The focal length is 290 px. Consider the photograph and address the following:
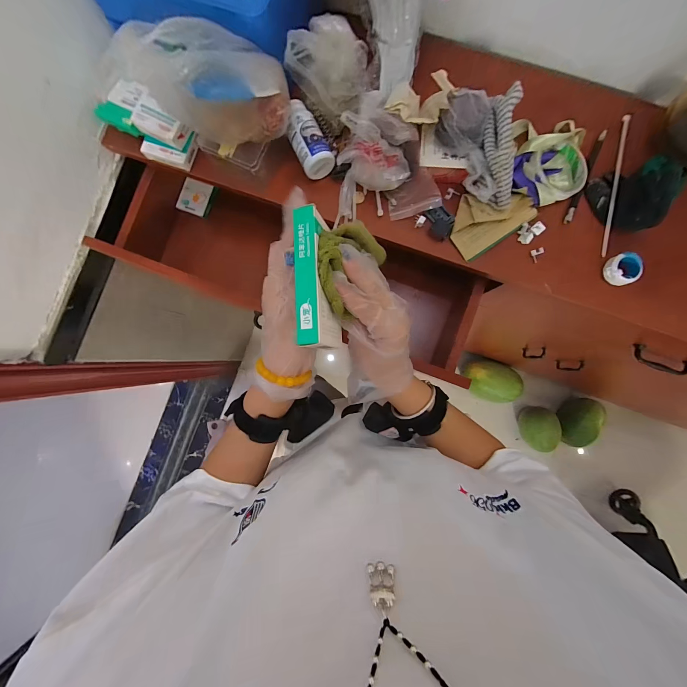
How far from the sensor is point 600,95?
18.07 inches

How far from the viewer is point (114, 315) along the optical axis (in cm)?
63.6

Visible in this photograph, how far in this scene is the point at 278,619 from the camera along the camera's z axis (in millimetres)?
165

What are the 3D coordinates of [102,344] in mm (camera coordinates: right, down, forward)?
(-527, 2, 632)

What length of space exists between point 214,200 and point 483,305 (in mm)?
1110

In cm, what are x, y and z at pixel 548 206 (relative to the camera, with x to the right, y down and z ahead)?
(32.2, -21.5, 45.4)

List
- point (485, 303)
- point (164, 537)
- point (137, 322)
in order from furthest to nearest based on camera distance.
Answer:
point (485, 303)
point (137, 322)
point (164, 537)

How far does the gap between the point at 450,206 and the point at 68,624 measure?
59.7 cm

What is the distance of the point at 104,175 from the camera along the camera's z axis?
1.735 ft

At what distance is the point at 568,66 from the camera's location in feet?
1.769

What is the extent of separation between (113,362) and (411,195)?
738mm

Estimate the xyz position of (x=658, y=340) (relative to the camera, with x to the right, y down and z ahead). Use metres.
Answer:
(0.623, -0.006, 0.572)

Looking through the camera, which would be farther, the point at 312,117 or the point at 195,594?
the point at 312,117

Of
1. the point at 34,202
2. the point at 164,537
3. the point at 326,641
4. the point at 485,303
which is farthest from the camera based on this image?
the point at 485,303

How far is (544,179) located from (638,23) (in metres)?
0.292

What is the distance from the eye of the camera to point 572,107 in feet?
1.581

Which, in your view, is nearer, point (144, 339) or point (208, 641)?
point (208, 641)

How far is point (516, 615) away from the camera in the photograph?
167 mm

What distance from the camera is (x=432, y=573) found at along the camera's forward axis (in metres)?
0.192

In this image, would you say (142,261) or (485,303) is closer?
(142,261)

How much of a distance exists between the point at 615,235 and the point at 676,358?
315mm

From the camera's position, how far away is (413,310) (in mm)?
615

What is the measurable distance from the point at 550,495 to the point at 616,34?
0.723 metres
